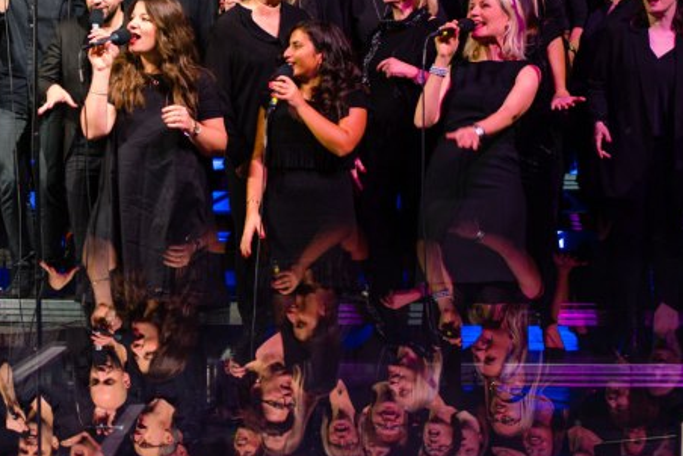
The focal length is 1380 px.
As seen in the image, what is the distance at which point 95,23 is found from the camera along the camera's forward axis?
15.8ft

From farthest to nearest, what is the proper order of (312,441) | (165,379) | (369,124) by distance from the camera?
(369,124) → (165,379) → (312,441)

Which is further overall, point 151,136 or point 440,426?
point 151,136

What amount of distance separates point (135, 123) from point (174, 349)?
3.71 feet

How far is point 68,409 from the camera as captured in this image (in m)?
2.98

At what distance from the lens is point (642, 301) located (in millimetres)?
4491

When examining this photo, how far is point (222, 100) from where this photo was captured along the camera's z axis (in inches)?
180

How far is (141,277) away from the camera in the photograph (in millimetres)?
4587

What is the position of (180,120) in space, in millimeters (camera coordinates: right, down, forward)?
(-518, -348, 4419)

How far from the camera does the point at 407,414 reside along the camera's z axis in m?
2.95

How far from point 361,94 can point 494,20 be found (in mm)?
527

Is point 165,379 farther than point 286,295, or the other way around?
point 286,295

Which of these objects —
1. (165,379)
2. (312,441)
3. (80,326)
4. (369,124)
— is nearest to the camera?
(312,441)

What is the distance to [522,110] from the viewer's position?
181 inches

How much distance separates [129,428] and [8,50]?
8.50 ft

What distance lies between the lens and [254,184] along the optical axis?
4.51 m

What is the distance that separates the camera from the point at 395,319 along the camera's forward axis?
412 cm

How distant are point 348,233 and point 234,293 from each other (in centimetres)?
45

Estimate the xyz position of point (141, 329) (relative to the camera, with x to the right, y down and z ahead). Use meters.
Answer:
(-0.58, 0.29, 3.97)

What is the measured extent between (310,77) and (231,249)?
2.77ft

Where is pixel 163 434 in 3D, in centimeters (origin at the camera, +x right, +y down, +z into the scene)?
(-35, 41, 276)

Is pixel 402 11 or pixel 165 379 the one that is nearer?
pixel 165 379

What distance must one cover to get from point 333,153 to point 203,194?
1.61ft
